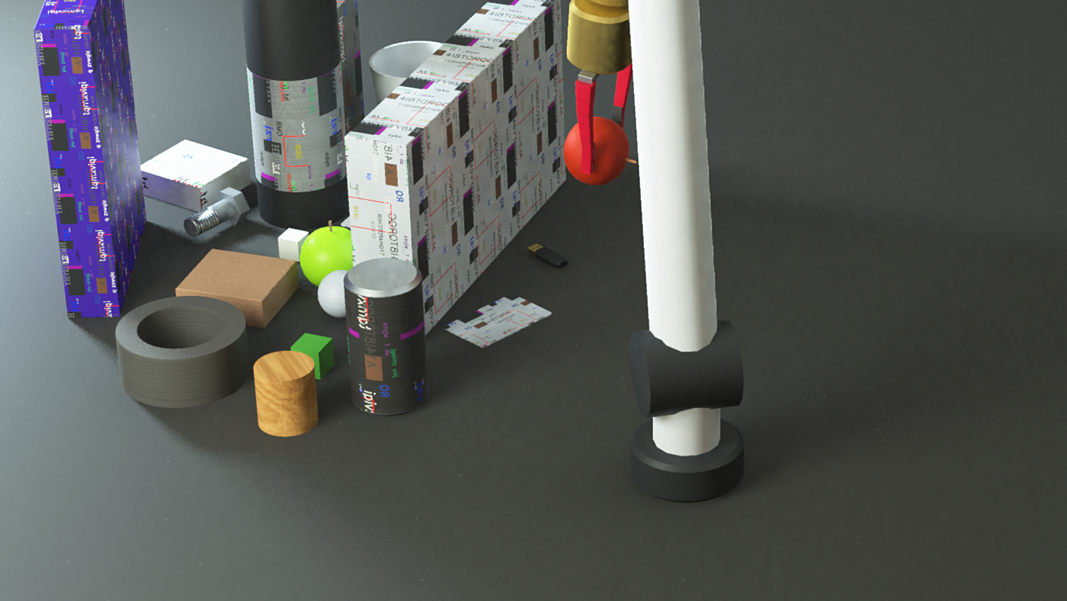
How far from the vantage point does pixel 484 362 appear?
2.742 meters

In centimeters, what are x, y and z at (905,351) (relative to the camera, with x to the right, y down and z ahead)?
(32.5, 4.4, 273.6)

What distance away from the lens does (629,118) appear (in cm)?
316.5

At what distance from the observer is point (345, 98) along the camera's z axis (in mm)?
3051

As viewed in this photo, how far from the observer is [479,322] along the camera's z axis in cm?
280.3

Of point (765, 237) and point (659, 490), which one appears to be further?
point (765, 237)

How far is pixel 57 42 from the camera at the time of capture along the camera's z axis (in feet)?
8.873

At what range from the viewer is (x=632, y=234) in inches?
115.92

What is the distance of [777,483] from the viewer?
2555 mm

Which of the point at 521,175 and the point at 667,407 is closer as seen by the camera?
the point at 667,407

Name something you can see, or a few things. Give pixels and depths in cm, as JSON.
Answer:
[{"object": "can", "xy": [386, 336], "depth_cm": 262.5}]

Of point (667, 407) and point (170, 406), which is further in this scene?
point (170, 406)

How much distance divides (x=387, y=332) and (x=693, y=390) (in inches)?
11.25

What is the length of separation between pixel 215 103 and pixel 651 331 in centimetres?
86.7

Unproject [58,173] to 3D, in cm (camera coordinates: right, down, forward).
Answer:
(-42.0, -11.2, 276.6)

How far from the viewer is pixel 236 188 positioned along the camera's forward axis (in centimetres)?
304.4

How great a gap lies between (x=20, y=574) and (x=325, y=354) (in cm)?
37.8

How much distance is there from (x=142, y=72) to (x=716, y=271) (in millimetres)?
751
